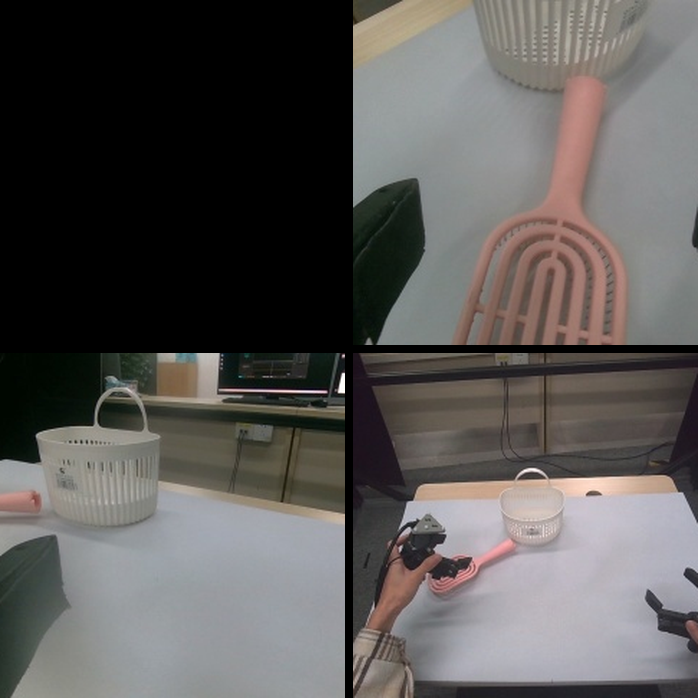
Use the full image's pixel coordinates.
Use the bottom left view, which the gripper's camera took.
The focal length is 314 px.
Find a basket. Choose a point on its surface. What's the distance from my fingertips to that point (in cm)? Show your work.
Where the fingertips would meet: pixel (205, 542), depth ≈ 11.2 cm
Basket: pixel (98, 476), depth ≈ 34.8 cm
Forward = object depth - fingertip depth = 34.8 - 11.2 = 23.6 cm
Right of the fingertips ≈ -10.0 cm
Down from the fingertips ≈ -6.1 cm
Total distance = √(forward² + right² + down²) = √(23.6² + (-10.0)² + (-6.1)²) = 26.3 cm
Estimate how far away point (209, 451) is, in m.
1.603
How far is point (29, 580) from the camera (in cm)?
7.0
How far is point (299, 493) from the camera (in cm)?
152.1
